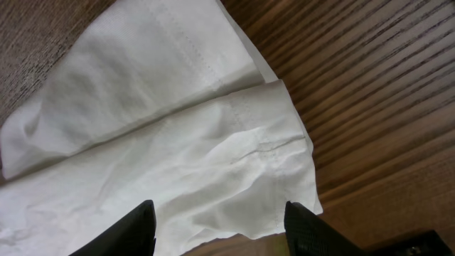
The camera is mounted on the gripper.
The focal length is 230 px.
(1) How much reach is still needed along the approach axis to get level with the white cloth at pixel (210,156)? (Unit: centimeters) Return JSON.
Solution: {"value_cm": 5.5}
